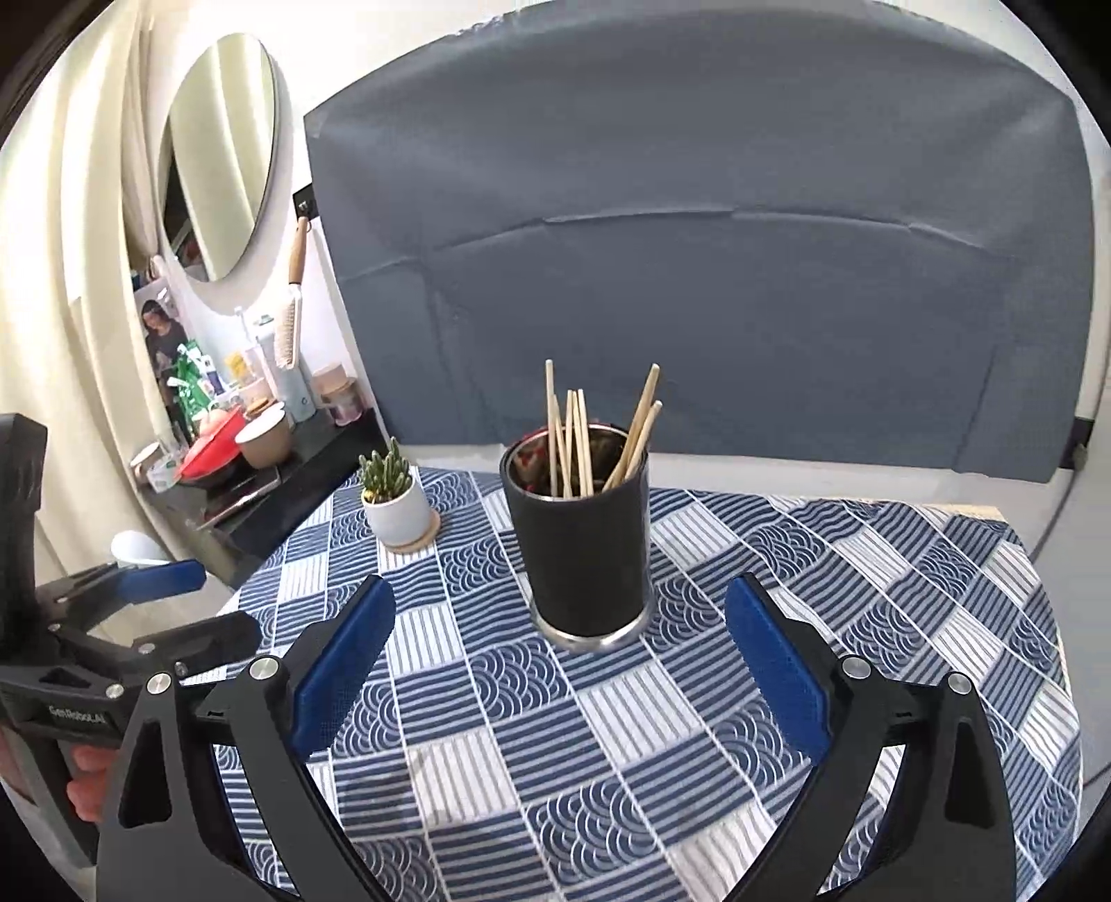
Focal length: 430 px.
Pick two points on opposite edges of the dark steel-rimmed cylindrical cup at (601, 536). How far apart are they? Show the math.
Real span ≈ 9.6 cm
Endpoints: (518, 541), (649, 534)
Apparent span = √((649 − 518)² + (541 − 534)²) = 131 px
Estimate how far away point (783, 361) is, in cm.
43.3
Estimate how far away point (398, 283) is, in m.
0.550
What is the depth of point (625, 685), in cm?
30.6
